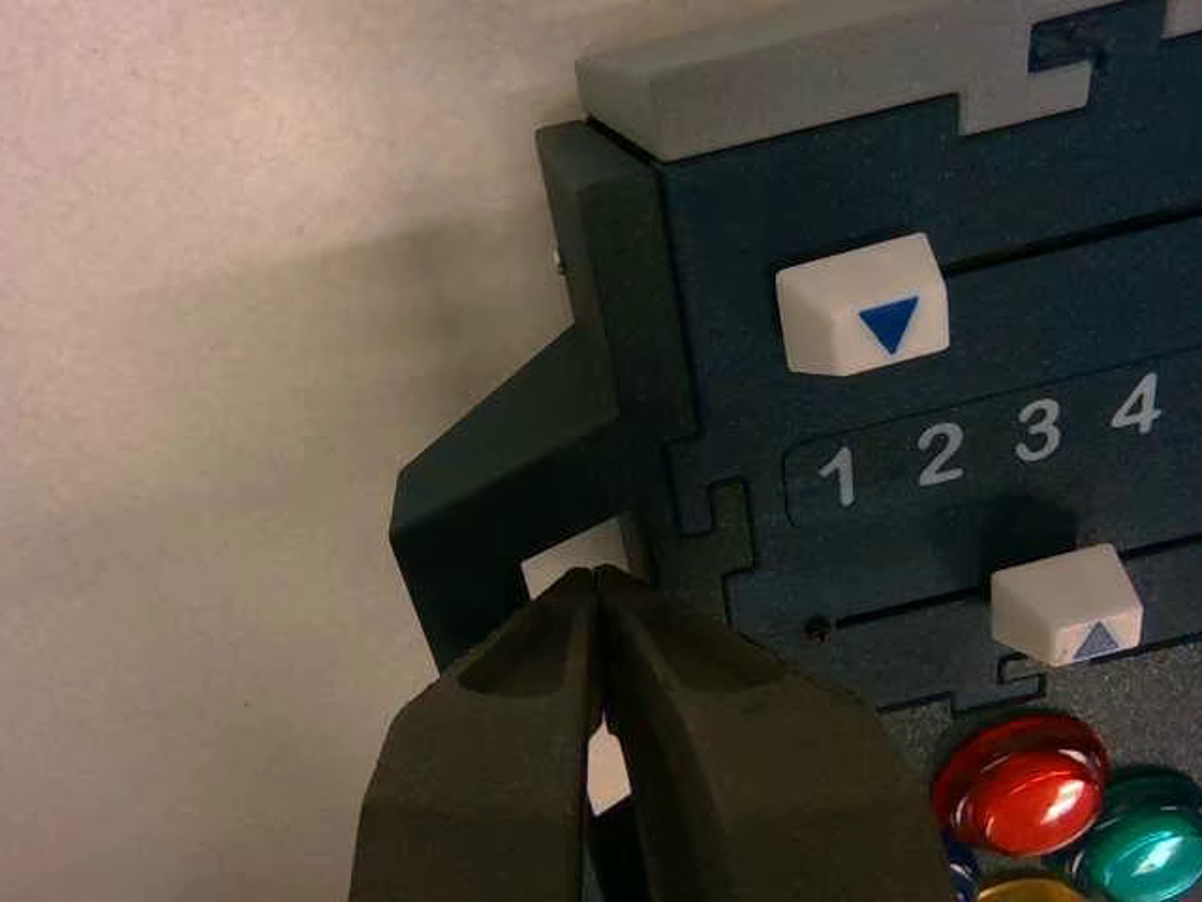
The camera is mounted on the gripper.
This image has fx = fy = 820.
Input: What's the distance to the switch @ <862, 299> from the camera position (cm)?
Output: I'd say 9.2 cm.
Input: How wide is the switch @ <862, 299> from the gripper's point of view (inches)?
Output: Looks like 0.7 in.
